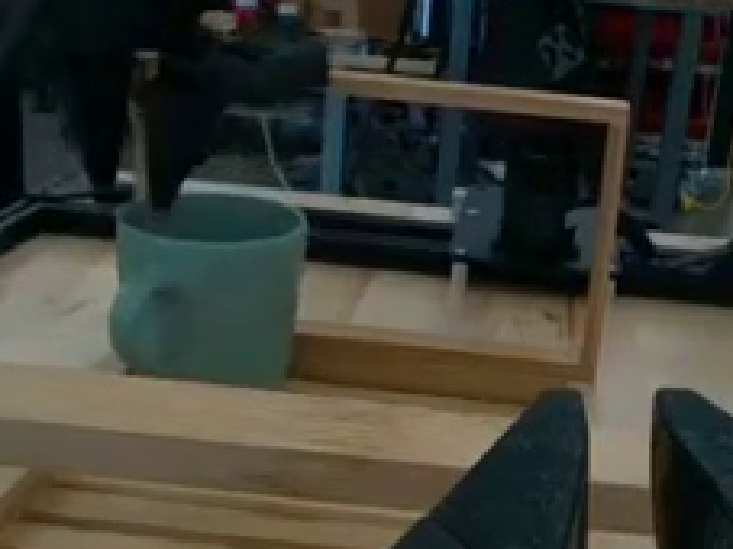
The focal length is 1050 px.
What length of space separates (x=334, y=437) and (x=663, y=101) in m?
3.241

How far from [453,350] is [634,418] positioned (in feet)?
0.350

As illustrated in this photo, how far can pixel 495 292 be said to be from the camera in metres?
0.737

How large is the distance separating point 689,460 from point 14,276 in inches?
26.96

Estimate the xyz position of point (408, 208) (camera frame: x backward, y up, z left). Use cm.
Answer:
(-86.4, 5.4, -3.8)

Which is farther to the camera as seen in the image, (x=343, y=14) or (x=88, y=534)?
(x=343, y=14)

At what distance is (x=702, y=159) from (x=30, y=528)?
10.787 feet

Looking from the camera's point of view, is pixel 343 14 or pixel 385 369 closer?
pixel 385 369

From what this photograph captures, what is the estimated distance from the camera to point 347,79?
49.0 centimetres

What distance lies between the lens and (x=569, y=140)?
2.347ft

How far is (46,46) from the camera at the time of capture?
427 millimetres

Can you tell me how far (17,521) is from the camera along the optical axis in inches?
17.40

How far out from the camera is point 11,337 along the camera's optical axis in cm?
62.6

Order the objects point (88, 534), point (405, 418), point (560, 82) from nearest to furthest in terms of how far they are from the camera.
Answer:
point (405, 418), point (88, 534), point (560, 82)

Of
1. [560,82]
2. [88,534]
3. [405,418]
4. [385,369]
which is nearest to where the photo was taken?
[405,418]

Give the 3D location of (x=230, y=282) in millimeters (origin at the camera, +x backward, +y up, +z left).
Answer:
(-491, -4, 59)

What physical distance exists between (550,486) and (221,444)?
0.344 ft

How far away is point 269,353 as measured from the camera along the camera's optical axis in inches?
20.65

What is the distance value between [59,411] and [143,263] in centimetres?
31.3

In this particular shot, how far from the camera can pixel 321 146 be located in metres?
3.305

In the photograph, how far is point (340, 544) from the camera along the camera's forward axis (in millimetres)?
439

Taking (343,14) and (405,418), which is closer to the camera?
(405,418)

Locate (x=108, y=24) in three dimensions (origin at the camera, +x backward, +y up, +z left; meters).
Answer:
(-0.438, 0.100, 0.100)
